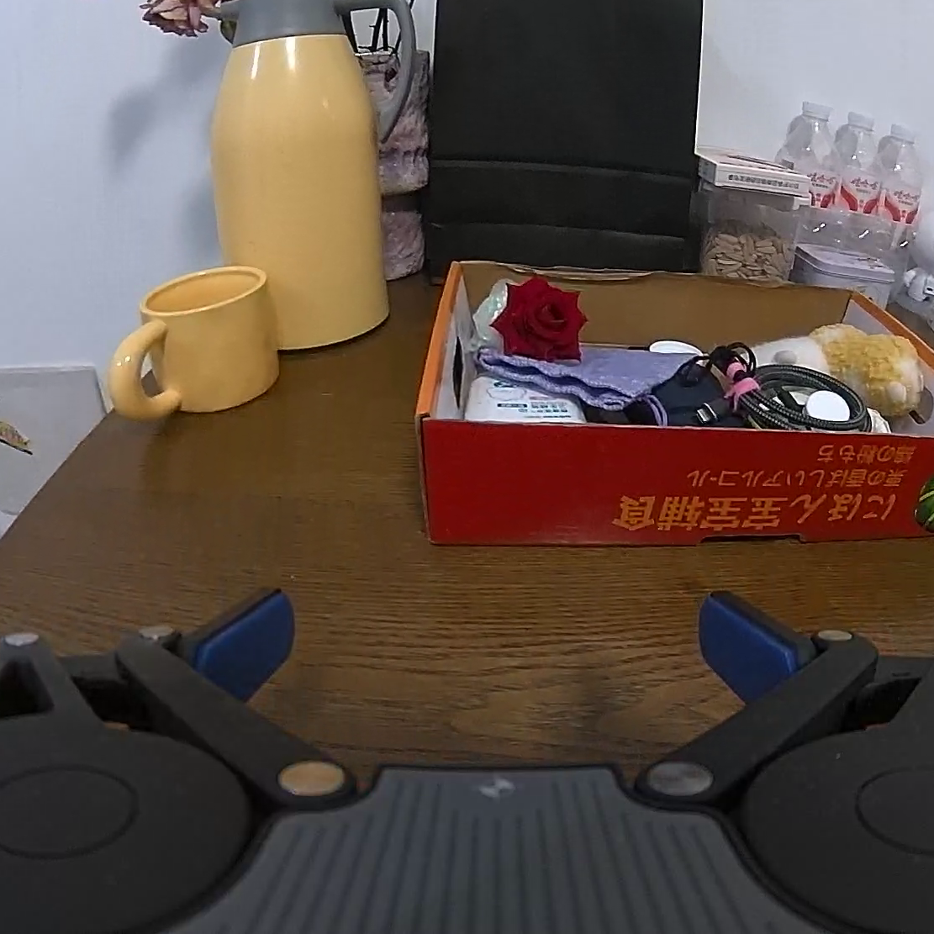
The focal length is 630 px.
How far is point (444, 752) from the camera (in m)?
0.205
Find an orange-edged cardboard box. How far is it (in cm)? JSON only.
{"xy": [494, 480], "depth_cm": 27.2}
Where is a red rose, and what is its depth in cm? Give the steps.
Pixel: (540, 321)
Endpoints: (502, 312), (583, 325)
Apparent size = √((583 - 502)² + (325 - 312)²) = 82 px
True size ≈ 5.2 cm
Depth = focal length · true size / apparent size = 630 · 5.2 / 82 = 40.0 cm
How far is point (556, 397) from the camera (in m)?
0.331
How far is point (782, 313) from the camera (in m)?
0.456
